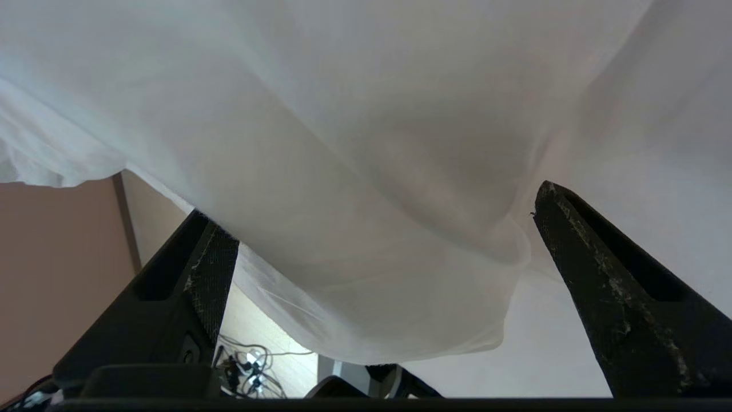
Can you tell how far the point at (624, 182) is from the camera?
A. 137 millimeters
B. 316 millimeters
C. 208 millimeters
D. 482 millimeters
A
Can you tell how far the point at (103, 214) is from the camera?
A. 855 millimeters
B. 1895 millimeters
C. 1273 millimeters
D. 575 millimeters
B
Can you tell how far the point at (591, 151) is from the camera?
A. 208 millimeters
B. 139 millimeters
B
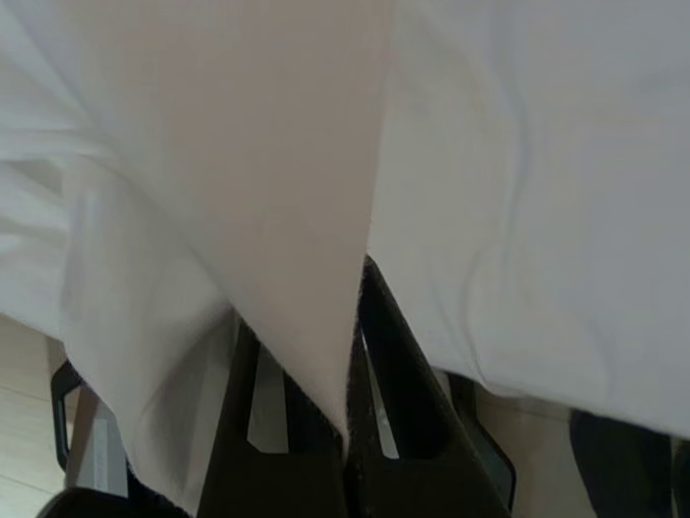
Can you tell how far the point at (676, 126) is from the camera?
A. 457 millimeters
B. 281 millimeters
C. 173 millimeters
B
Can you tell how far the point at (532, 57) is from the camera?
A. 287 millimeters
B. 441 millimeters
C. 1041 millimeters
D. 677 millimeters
A
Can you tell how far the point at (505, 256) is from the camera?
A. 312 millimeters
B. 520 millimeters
A
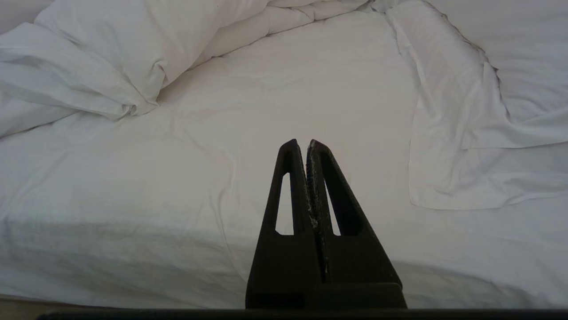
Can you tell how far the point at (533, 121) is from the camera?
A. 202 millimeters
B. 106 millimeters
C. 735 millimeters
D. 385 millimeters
D
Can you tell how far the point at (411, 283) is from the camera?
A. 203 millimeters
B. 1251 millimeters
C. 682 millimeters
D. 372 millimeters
D
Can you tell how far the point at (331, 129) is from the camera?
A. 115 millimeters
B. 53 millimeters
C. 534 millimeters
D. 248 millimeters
C
